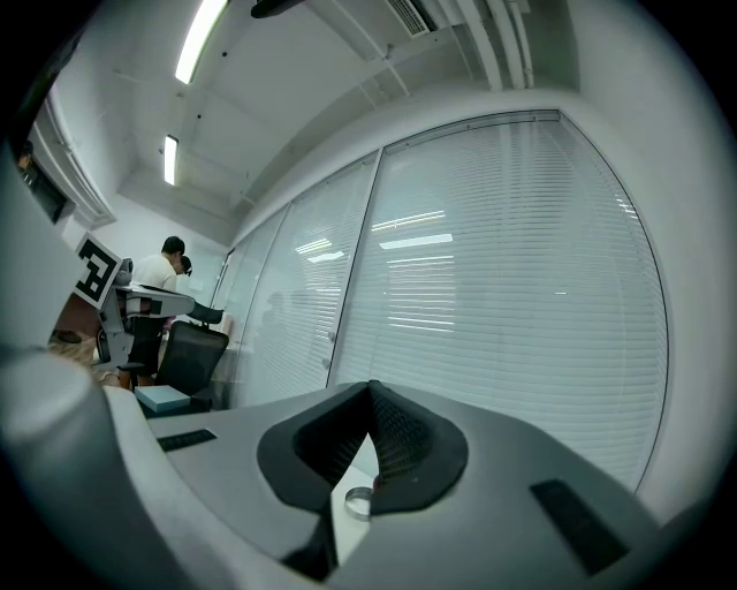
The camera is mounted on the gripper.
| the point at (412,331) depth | 513mm |
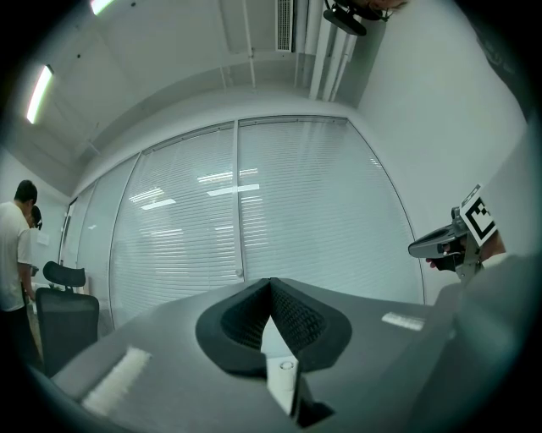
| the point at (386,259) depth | 541mm |
